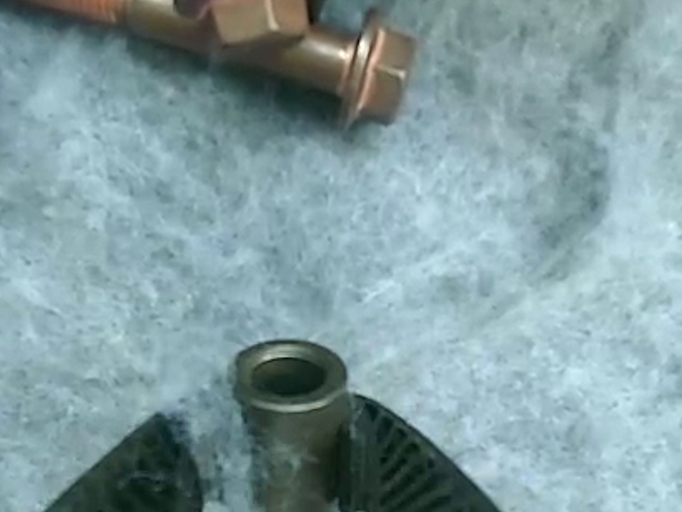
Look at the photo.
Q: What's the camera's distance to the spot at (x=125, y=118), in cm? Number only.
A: 13.2
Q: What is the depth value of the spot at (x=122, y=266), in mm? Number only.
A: 138
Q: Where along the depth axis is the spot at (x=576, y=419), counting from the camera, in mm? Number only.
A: 144
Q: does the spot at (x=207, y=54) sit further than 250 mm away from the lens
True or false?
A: false
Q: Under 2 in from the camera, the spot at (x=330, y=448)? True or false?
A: false
